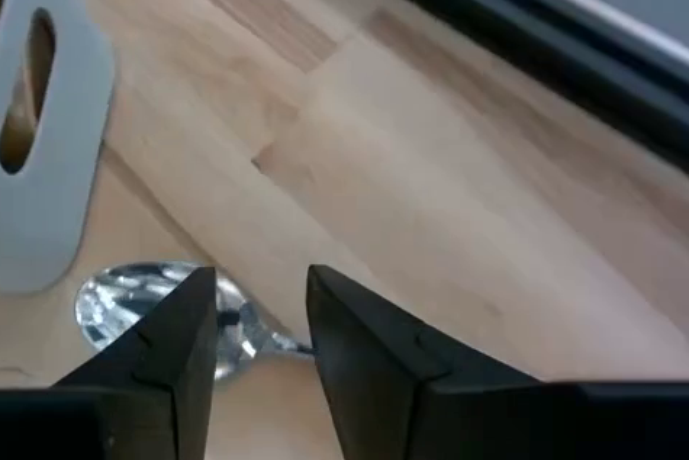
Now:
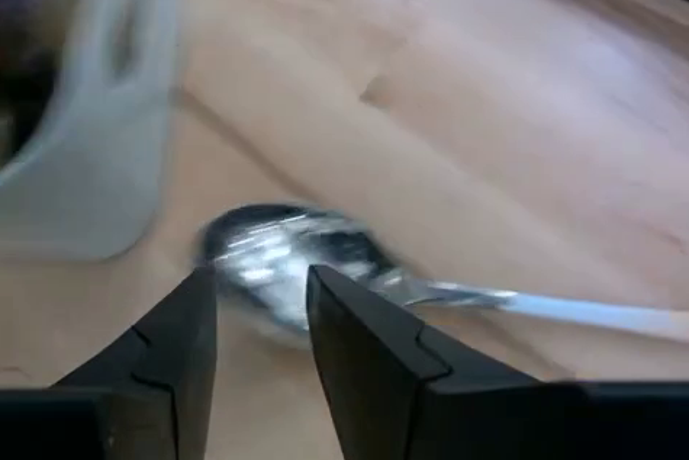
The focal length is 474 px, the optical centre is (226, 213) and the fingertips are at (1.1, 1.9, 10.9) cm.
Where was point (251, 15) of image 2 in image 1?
[172, 82]
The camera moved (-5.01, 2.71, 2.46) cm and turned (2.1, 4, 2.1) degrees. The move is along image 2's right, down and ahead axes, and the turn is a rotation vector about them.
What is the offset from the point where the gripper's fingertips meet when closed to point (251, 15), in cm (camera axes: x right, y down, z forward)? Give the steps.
Same point in image 1: (172, 82)
Lens distortion: small
Corrected for the turn = (172, 82) rotated by (-2.1, -4, -2.1) degrees = (134, 102)
Disparity in x = 134 - 251 = -117 px
Pixels from centre = 134 - 226 = -92 px
Depth = (focal length * move right - pixels from centre * move ahead) / disparity = (474 * (-5.01) - (-92) * 2.46) / (-117) = (-2374.74 - (-226.32)) / (-117) = -2148.42 / (-117) = 18.4 cm
Right of the camera = (x - centre x) * depth / focal length = (251 - 226) * 18.4 / 474 = 1.0 cm
Down from the camera = (y - centre y) * depth / focal length = (15 - 213) * 18.4 / 474 = -7.7 cm
From the fingertips = (right, down, depth) - fingertips = (1.0, -7.7, 18.4) - (1.1, 1.9, 10.9) = (-0.1, -9.6, 7.5) cm
Between the fingers? no
